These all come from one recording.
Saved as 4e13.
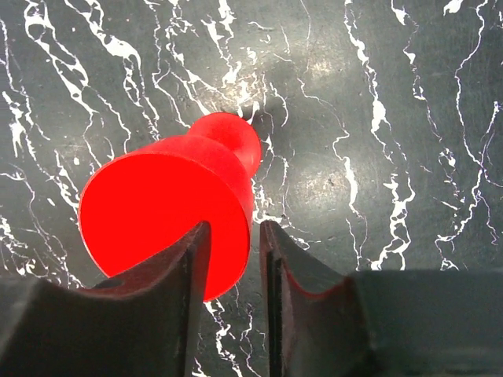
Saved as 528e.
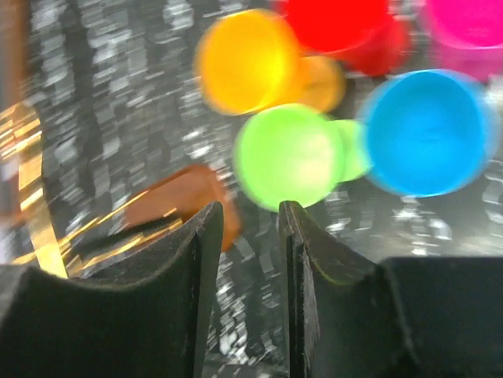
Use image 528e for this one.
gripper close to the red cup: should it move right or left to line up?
right
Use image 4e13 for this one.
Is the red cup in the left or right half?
left
